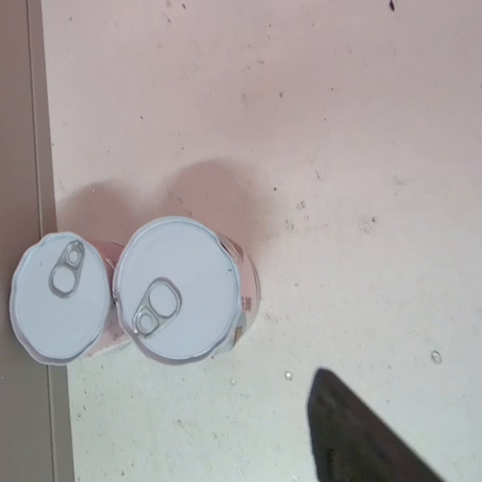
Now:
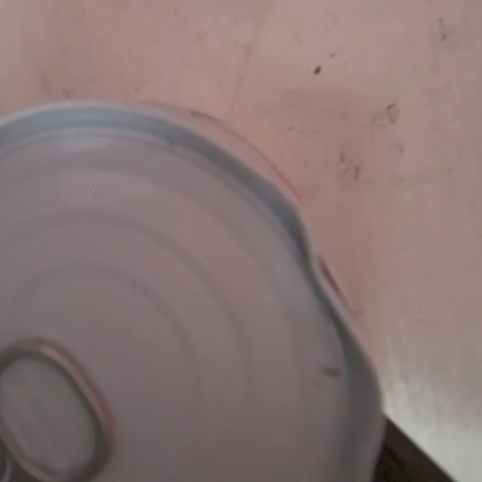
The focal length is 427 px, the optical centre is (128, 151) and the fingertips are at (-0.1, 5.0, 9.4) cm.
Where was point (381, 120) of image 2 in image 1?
[299, 207]
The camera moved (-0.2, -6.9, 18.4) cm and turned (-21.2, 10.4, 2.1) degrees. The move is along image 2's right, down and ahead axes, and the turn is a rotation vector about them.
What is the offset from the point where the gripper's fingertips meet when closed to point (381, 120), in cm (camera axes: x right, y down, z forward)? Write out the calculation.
Same point in image 1: (299, 207)
Lens distortion: small
Corrected for the turn = (299, 207) rotated by (21.2, -10.4, -2.1) degrees = (215, 43)
Disparity in x = 215 − 381 = -166 px
Pixels from centre = 215 − 128 = 87 px
Depth = (focal length × move right − pixels from centre × move ahead) / disparity = (427 × (-0.2) − 87 × 18.4) / (-166) = (-85.4 − 1600.8) / (-166) = -1686.2 / (-166) = 10.2 cm
Right of the camera = (x − centre x) × depth / focal length = (381 − 128) × 10.2 / 427 = 6.0 cm
Down from the camera = (y − centre y) × depth / focal length = (120 − 151) × 10.2 / 427 = -0.7 cm
From the fingertips = (right, down, depth) − fingertips = (6.0, -0.7, 10.2) − (-0.1, 5.0, 9.4) = (6.1, -5.7, 0.8) cm
Is that point where the fingertips would close? no
